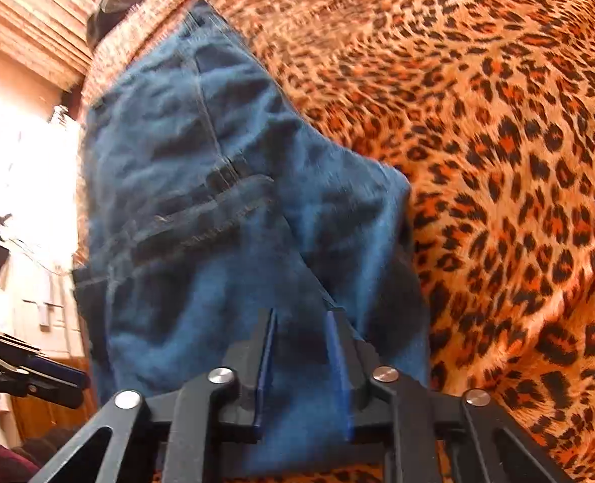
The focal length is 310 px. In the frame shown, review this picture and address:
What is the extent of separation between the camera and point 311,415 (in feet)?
0.41

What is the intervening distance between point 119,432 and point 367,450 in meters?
0.12

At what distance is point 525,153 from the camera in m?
0.13

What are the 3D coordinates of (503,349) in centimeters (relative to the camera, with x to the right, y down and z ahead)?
(9.8, 5.2, 11.8)

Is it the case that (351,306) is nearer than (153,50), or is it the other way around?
(351,306)

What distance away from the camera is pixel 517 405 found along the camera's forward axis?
4.20 inches

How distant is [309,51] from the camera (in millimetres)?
209

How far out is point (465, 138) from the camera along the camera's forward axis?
0.15 meters

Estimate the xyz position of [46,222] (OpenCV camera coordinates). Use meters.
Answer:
(-1.377, -0.097, 1.281)

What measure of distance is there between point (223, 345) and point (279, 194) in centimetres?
8.2

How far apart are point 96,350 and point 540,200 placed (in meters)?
0.29

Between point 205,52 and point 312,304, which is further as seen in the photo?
point 205,52

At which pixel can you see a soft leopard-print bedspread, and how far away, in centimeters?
(542,141), 12.8 centimeters

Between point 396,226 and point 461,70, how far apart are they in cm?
12.3

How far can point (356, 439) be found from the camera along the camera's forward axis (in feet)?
0.21

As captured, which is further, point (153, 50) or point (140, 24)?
point (140, 24)

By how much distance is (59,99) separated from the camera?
201.8 cm

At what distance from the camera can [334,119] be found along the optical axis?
0.18 metres
